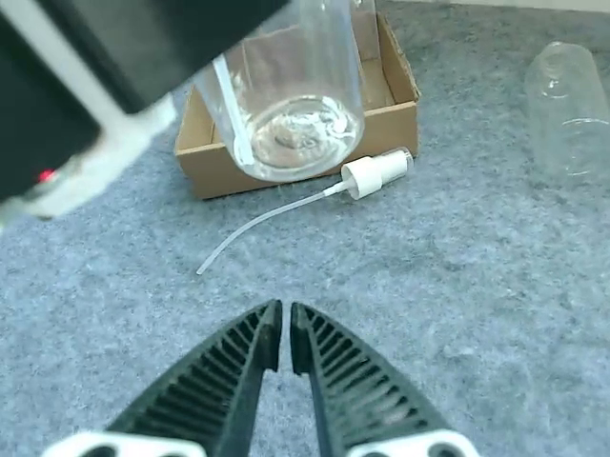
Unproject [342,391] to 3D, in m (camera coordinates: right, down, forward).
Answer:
(0.005, 0.033, 0.088)

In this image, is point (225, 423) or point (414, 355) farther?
point (414, 355)

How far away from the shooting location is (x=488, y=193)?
249 mm

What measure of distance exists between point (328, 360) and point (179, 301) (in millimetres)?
163

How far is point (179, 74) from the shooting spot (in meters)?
0.069

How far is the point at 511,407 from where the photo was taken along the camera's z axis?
17.1 cm

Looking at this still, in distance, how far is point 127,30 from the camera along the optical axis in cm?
6.4

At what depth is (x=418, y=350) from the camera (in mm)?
193

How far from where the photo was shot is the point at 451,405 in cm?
17.6

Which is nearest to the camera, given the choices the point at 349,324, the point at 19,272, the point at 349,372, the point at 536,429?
the point at 349,372

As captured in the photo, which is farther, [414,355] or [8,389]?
[8,389]

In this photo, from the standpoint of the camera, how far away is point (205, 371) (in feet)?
0.302

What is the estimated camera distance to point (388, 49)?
12.85 inches

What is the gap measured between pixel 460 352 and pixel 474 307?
0.97 inches

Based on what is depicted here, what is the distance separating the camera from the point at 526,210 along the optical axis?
0.235m

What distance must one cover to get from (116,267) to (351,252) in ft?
0.487

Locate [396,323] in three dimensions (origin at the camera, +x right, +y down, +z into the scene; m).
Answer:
(0.038, 0.045, 0.205)

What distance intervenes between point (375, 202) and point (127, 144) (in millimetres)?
198

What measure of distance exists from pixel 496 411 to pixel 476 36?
31.8 centimetres

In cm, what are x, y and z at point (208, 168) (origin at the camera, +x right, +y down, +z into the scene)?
(-6.9, -3.9, 27.5)

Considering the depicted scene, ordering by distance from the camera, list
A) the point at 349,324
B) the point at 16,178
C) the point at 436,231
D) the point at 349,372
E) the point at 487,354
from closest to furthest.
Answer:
the point at 16,178 → the point at 349,372 → the point at 487,354 → the point at 349,324 → the point at 436,231

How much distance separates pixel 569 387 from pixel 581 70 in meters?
0.241

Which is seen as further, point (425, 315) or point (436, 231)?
point (436, 231)
